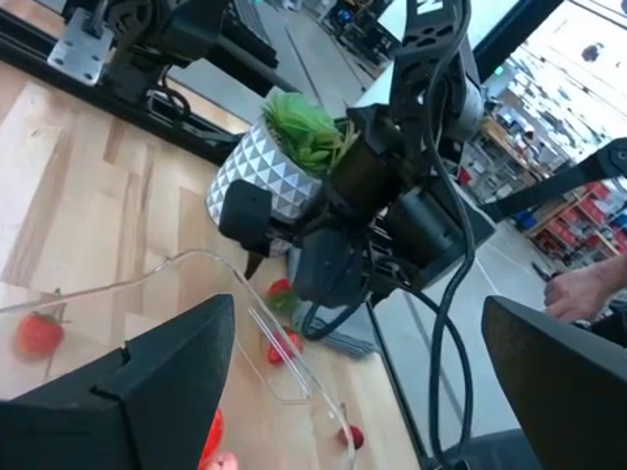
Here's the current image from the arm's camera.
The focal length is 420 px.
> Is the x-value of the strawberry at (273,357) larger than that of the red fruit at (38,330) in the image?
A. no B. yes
B
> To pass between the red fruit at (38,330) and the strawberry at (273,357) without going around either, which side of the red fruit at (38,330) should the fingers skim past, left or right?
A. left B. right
B
